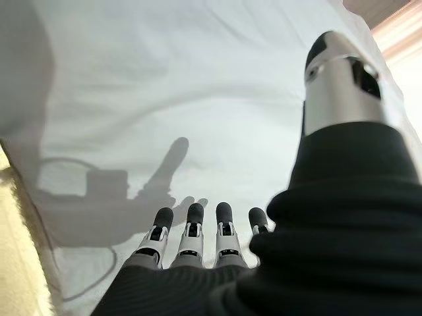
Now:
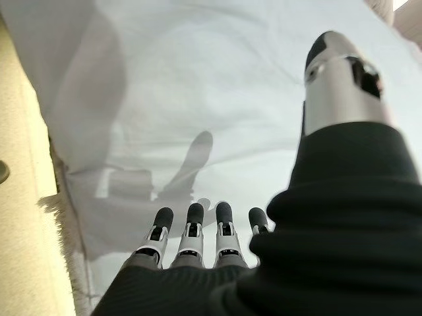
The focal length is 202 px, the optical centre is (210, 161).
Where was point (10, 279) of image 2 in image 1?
out of view
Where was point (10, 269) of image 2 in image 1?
out of view
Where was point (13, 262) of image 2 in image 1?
out of view
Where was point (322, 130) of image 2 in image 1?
on the gripper
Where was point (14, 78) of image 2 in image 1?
out of view
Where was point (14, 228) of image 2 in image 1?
out of view
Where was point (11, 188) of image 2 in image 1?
out of view
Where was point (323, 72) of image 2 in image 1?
on the gripper
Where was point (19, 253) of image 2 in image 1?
out of view
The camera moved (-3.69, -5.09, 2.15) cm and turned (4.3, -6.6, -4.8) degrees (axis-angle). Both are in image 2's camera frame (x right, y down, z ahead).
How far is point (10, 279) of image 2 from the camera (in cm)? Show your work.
Same point in image 1: out of view, so can't triangulate
Depth by eye: about 38.1 cm
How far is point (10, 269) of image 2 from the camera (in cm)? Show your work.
Same point in image 1: out of view, so can't triangulate
Depth by eye: about 38.6 cm
